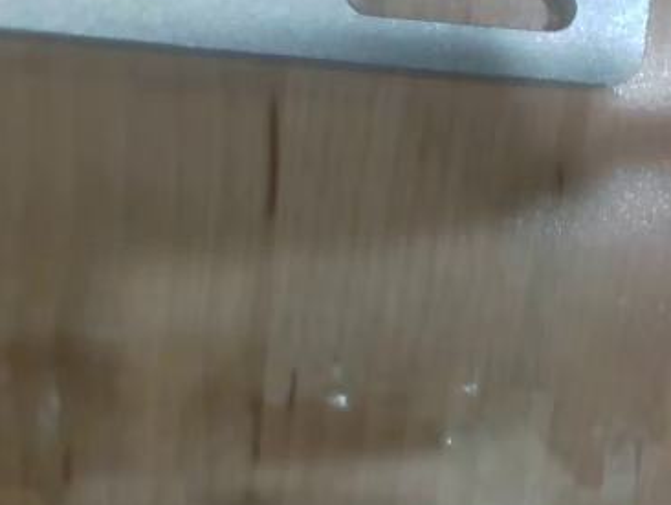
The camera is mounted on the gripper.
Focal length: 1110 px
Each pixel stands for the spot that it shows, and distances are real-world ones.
the spot at pixel [175, 100] to the spot at pixel [571, 160] straight line - 6 cm
straight-line distance the spot at pixel [85, 103] to the spot at pixel [497, 24] - 6 cm
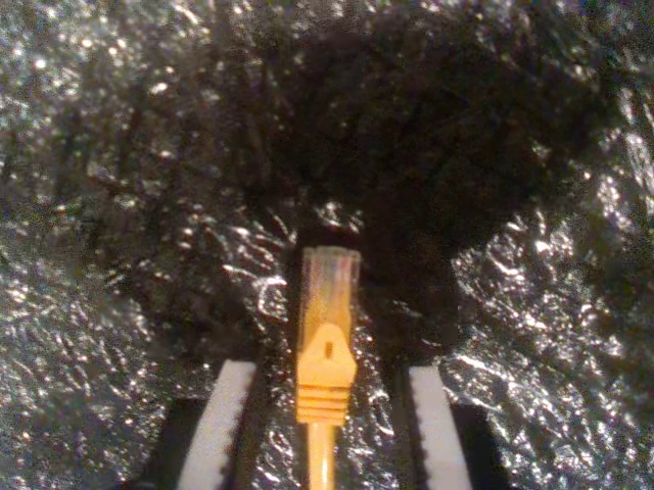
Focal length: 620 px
the spot at pixel [503, 401] to the spot at pixel [64, 425] straight line - 10 cm
straight-line distance the spot at pixel [218, 273] to the spot at pixel [459, 173] - 5 cm
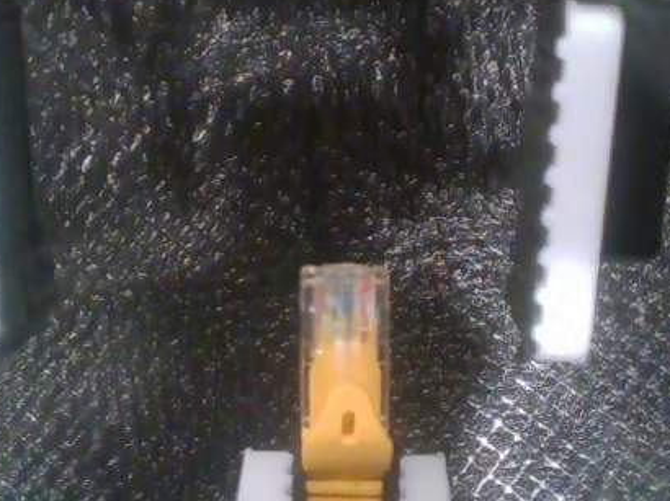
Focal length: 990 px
the spot at pixel [348, 100] to the spot at pixel [160, 260] straight line - 10 cm
straight-line distance the spot at pixel [494, 421] to the spot at pixel [46, 209] - 20 cm
